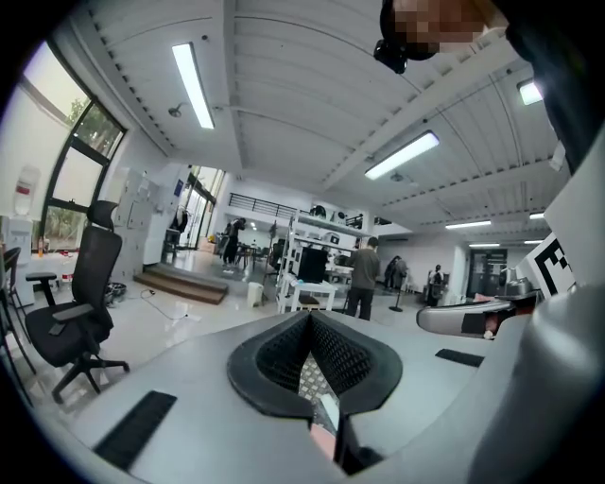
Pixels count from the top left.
- Give me the depth of pixel (395,238). [m] Format: JSON
- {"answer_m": 5.44}
- Let me check the distance from pixel (182,163) to pixel (383,180). [m] Format: JSON
- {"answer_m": 4.42}
- How far back from pixel (326,114) is pixel (257,193) along the optical axis, in m? Format: JSON
- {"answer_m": 3.02}
- In terms of depth, which comes first from the camera: pixel (383,180) or pixel (226,271)? Format: JSON
- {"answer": "pixel (383,180)"}
- What's the distance from my viewpoint to pixel (182,163), in m? Format: JSON
- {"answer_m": 2.45}
